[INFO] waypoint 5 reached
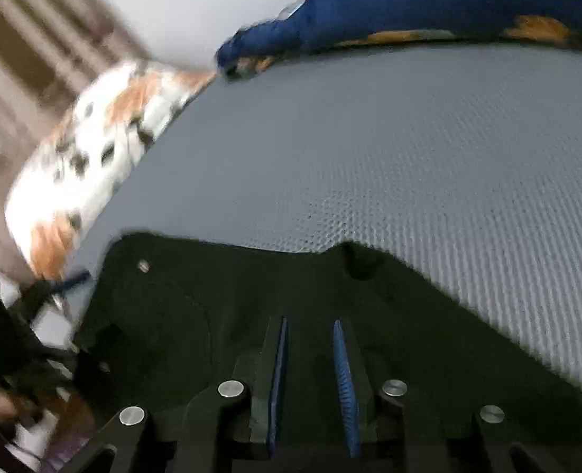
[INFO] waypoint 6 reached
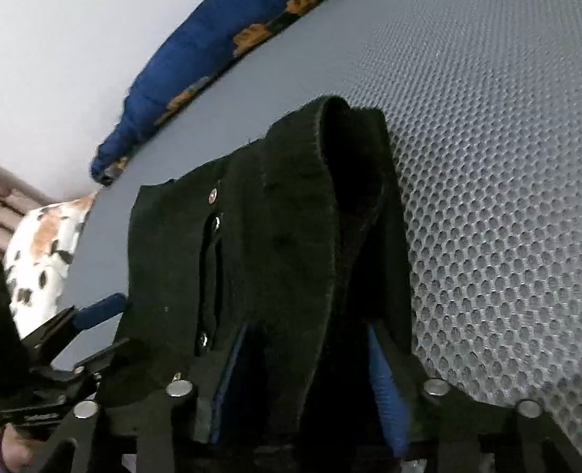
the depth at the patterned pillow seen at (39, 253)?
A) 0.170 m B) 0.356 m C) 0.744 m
C
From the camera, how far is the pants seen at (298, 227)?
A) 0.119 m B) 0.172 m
A
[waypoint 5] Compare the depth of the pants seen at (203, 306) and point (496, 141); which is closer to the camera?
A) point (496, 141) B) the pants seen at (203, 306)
A
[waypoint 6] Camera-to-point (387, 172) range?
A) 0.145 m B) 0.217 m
A
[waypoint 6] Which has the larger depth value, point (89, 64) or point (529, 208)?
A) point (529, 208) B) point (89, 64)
B
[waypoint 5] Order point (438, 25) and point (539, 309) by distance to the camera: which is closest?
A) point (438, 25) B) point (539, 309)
B
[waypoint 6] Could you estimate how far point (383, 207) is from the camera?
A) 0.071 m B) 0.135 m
B
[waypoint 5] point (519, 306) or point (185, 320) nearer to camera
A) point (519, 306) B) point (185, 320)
A
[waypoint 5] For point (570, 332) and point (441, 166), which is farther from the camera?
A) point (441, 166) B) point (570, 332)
A
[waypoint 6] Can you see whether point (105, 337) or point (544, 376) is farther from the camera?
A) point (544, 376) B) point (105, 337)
B
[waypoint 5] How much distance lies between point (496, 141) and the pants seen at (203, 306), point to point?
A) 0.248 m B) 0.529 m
A
